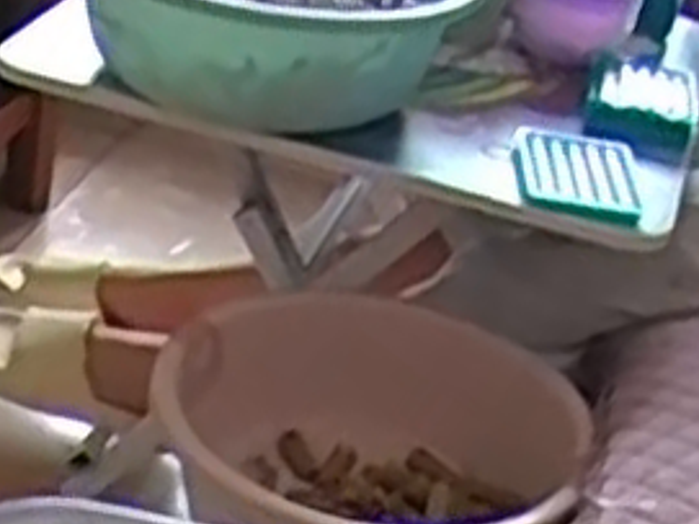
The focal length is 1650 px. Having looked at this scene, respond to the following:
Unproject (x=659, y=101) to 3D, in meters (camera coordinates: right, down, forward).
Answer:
(0.275, -0.143, 1.499)

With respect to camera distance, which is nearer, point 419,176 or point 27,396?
point 419,176

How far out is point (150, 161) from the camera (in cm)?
241.4

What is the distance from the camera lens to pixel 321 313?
1.369 metres

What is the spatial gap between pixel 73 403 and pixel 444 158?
20.09 inches

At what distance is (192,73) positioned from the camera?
1.289 meters

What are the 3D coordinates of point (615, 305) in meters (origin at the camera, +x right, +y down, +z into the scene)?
(0.231, 0.038, 1.475)

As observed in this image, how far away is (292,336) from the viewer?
137.9cm

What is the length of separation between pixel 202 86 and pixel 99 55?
121mm

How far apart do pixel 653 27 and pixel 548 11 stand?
0.482ft

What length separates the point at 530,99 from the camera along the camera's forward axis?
1.511 metres

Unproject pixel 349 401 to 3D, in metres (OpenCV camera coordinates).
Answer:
(-0.001, 0.116, 1.388)

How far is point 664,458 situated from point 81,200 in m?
1.235

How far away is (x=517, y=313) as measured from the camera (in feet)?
5.002

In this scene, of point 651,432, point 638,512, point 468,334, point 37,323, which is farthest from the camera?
point 37,323

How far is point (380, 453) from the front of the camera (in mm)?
1398

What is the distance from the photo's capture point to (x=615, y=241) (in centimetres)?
136.0

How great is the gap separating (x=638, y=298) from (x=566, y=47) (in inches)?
12.99

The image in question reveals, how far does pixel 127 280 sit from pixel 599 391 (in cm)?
61.7

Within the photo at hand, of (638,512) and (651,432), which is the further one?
(651,432)

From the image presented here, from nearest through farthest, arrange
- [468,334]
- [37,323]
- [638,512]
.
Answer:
1. [638,512]
2. [468,334]
3. [37,323]

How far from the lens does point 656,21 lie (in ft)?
5.633

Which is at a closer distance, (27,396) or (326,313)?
(326,313)
